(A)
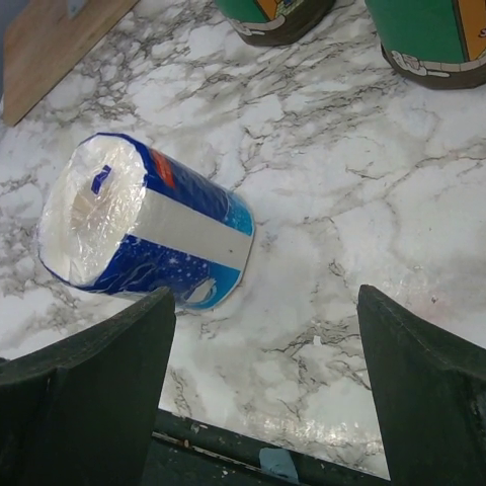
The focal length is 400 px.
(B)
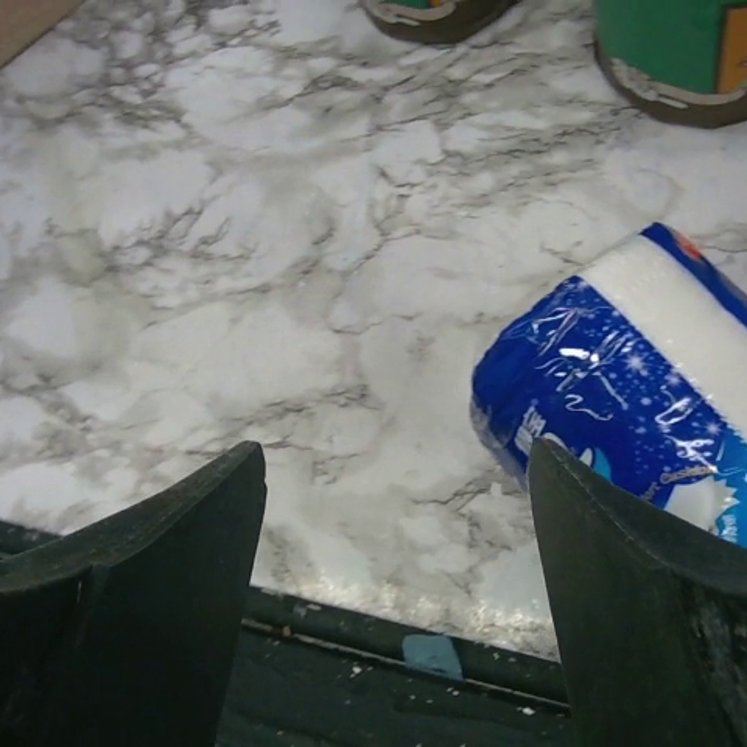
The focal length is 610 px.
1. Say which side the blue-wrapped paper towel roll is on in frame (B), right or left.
right
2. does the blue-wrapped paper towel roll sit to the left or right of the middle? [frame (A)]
left
